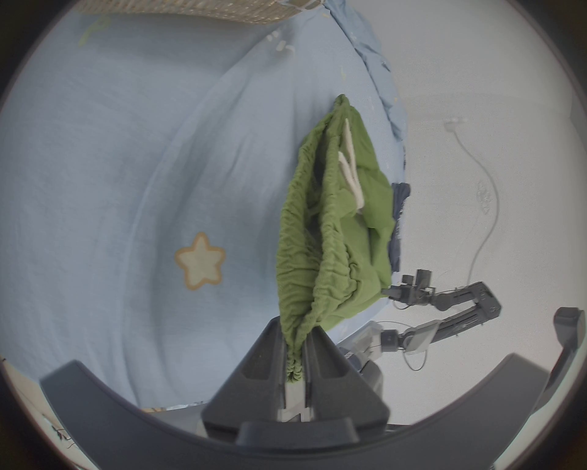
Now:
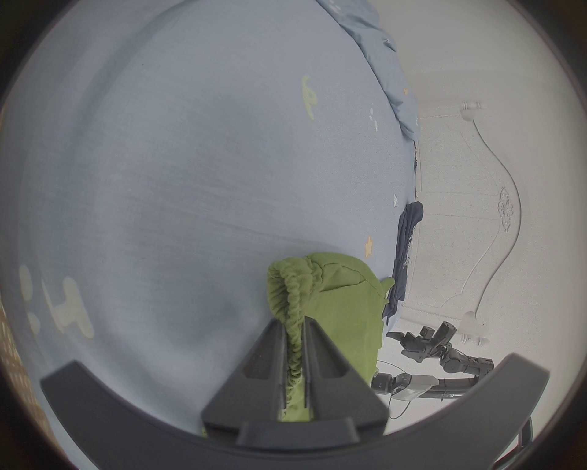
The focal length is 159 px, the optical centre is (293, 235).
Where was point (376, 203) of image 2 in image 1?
[374, 144]
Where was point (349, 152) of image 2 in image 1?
[358, 104]
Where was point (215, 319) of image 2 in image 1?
[319, 104]
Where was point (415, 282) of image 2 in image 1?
[408, 261]
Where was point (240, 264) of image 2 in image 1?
[327, 98]
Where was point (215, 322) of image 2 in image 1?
[318, 105]
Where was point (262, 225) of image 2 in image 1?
[332, 94]
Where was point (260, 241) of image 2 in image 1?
[332, 98]
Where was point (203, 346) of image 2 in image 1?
[313, 107]
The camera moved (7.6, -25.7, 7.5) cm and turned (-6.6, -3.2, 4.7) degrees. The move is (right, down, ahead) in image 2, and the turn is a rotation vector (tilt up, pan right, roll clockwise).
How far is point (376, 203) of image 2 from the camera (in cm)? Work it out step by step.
Same point in image 1: (374, 144)
Lens distortion: too large to triangulate
Estimated depth ~ 25.9 cm
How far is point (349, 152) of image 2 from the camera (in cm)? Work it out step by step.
Same point in image 1: (358, 104)
Lens distortion: too large to triangulate
Estimated depth ~ 17.5 cm
